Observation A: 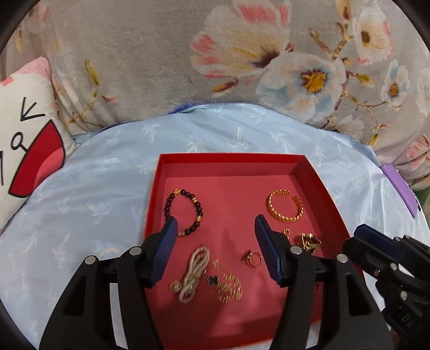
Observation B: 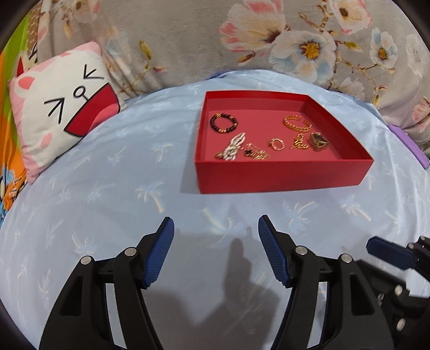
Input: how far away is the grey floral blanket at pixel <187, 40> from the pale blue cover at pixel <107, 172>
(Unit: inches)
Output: 15.4 in.
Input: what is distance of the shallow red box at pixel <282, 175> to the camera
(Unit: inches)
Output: 6.5 in.
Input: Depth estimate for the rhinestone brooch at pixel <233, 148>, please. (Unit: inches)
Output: 8.9 in.
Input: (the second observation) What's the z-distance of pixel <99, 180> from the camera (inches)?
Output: 8.4 in.
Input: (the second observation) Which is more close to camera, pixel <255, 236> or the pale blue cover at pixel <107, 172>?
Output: Pixel <255, 236>.
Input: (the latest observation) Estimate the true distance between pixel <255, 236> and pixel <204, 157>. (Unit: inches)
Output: 5.0 in.
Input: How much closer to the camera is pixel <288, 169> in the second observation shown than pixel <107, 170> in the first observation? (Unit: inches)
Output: 3.4 in.
